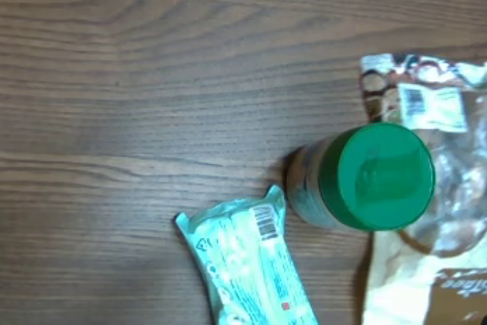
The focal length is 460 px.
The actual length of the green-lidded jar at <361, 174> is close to 9.6 centimeters.
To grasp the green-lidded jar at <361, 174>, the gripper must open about 5.9 centimeters.
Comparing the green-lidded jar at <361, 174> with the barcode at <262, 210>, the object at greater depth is the barcode.
